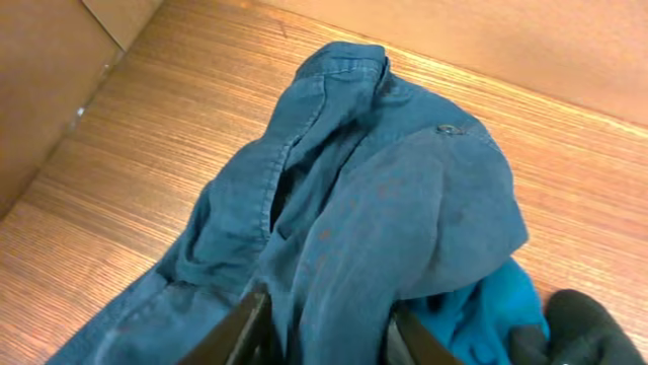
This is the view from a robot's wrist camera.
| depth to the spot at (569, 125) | 29.6 centimeters |
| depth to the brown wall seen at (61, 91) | 30.1 centimeters |
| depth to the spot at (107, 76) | 33.4 centimeters |
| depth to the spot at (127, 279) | 26.6 centimeters |
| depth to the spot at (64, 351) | 24.4 centimeters |
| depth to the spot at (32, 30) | 26.4 centimeters |
